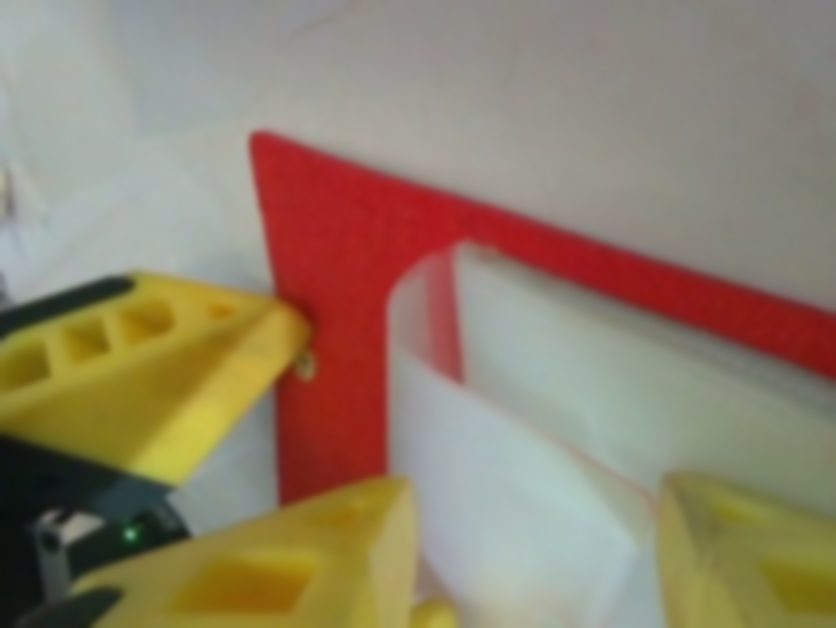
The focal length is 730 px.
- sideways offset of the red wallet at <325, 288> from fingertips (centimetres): left by 4.6
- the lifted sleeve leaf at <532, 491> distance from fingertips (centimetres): 2.2
